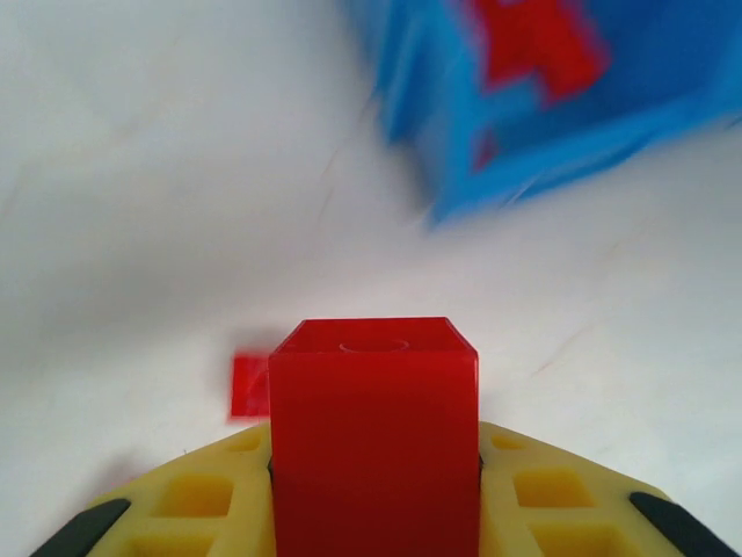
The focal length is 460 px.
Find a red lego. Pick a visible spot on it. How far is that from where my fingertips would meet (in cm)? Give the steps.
Where the fingertips would meet: at (379, 447), depth ≈ 9.4 cm
Red lego: at (359, 385), depth ≈ 6.9 cm
Forward = object depth - fingertip depth = 6.9 - 9.4 = -2.5 cm
Right of the fingertips ≈ -0.3 cm
Down from the fingertips ≈ -1.9 cm
Straight-line distance = √(forward² + right² + down²) = √((-2.5)² + (-0.3)² + (-1.9)²) = 3.2 cm
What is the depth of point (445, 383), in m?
0.068
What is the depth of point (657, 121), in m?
0.220
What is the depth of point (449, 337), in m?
0.078
